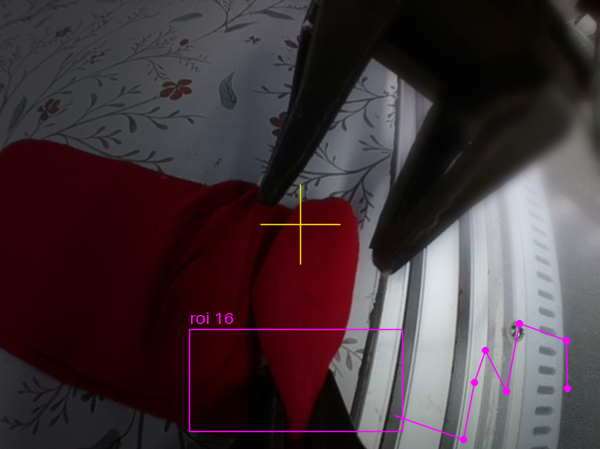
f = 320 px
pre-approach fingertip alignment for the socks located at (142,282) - 52 mm to the left, 27 mm up.
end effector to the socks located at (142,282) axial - 16 mm.
